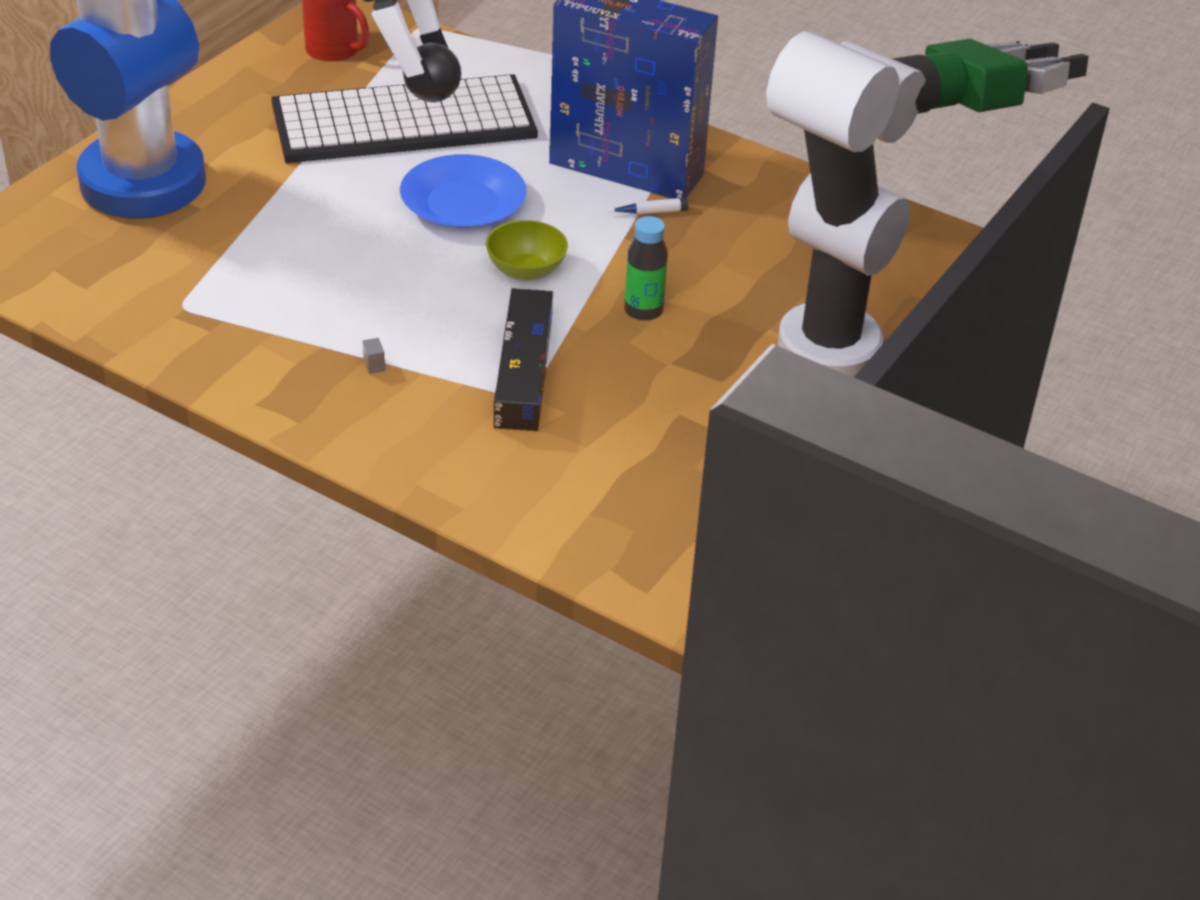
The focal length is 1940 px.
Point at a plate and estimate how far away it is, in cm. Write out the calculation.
Position in the image: (463, 190)
Opposite edges: (400, 190), (526, 190)
Span in pixels = 526 - 400 = 126 px
Physical span ~ 14.3 cm
Distance = focal length * physical span / span in pixels = 1940 * 14.3 / 126 = 220.2 cm
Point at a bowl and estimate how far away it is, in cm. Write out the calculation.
Position in the image: (526, 249)
Opposite edges: (487, 250), (566, 250)
Span in pixels = 566 - 487 = 79 px
Physical span ~ 8.6 cm
Distance = focal length * physical span / span in pixels = 1940 * 8.6 / 79 = 211.2 cm
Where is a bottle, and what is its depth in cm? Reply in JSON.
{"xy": [646, 270], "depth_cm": 202.1}
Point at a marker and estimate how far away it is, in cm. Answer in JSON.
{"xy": [653, 206], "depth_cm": 220.2}
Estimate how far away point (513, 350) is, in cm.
196.1
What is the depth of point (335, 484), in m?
1.864
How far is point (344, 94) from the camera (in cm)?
234.1
